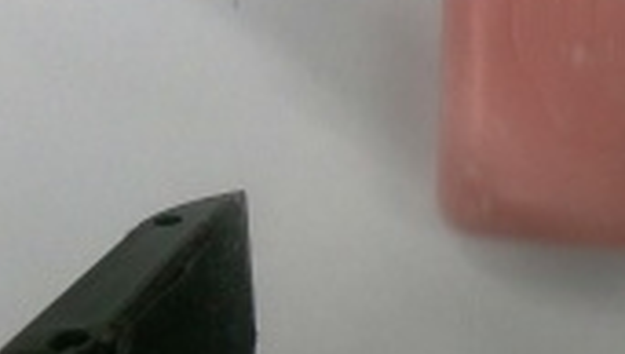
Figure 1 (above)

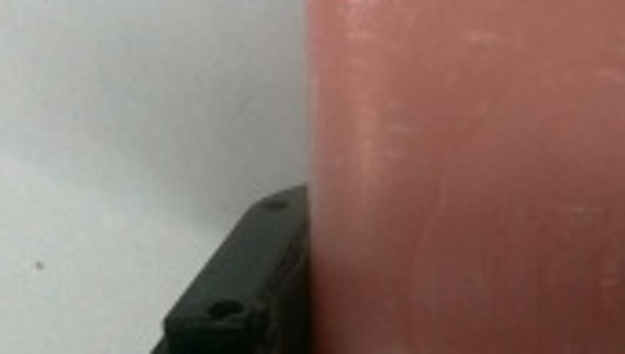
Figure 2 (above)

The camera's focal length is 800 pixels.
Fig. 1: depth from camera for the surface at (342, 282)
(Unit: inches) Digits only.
6.5
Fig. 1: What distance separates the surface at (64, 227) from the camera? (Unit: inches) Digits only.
6.9
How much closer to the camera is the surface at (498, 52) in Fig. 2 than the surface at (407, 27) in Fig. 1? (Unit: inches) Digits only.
3.5
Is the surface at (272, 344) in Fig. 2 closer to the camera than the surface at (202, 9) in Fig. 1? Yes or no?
yes
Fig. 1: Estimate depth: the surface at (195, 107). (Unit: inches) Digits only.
6.5
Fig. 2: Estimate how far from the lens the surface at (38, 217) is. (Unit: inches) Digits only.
4.6
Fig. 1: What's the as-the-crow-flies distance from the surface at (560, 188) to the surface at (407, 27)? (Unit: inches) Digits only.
1.9
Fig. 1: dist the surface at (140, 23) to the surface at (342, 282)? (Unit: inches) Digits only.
2.5
